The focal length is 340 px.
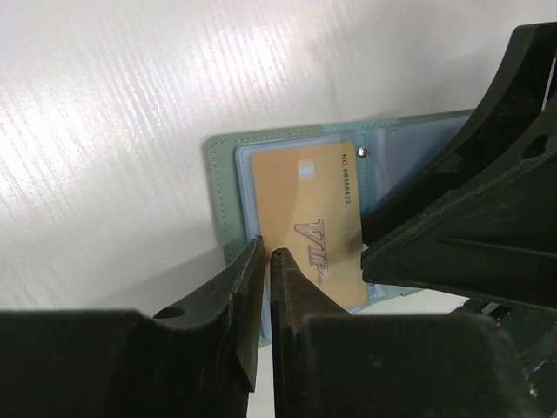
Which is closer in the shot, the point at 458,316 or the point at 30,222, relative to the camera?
the point at 458,316

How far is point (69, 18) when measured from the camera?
0.411 feet

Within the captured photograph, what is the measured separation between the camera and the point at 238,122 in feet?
0.51

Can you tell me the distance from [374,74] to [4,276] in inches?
7.47

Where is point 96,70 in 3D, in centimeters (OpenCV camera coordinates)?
(-7.2, -5.5, 13.1)

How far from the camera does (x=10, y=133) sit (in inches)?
4.86

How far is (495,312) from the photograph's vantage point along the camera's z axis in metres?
0.26

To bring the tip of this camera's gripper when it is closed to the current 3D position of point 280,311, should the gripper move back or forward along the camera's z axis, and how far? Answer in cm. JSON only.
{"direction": "back", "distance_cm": 6.8}

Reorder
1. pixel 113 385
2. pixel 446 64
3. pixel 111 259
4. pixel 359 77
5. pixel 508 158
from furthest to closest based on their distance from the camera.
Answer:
pixel 446 64
pixel 359 77
pixel 111 259
pixel 508 158
pixel 113 385

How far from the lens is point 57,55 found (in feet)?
0.41

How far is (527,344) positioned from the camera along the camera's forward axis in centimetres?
27.1

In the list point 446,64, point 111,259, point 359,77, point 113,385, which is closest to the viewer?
point 113,385

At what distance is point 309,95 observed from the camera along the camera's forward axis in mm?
166

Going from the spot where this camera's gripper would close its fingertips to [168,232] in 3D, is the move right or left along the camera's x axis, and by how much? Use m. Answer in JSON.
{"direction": "left", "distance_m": 0.043}

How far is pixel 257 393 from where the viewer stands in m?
0.18

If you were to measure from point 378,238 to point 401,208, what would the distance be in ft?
0.06

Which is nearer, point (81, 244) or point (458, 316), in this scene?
point (458, 316)

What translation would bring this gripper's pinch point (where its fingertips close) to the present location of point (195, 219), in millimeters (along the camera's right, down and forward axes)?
(-32, -16, 4)

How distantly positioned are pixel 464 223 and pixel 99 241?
0.15 m

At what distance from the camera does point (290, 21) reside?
0.516ft

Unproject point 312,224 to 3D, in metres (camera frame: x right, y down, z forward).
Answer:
(0.015, 0.005, 0.167)

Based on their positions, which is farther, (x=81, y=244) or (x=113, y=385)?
(x=81, y=244)

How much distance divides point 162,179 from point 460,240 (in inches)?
4.93

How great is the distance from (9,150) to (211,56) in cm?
8.6

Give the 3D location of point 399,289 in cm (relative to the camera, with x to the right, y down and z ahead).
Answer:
(7.1, 4.5, 20.2)

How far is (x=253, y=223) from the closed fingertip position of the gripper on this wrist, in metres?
0.02

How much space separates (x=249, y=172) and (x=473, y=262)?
4.01 inches
